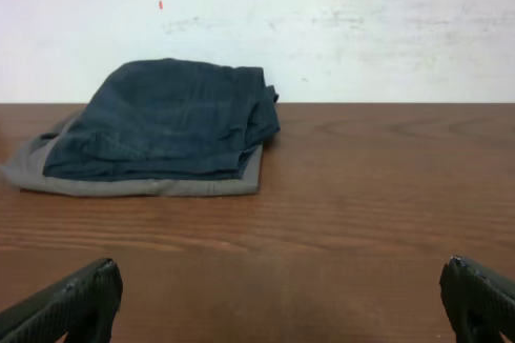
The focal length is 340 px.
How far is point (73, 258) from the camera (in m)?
0.31
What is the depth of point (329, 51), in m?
0.57
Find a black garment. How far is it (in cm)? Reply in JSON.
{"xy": [177, 120], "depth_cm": 45.1}
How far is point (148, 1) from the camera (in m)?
0.52
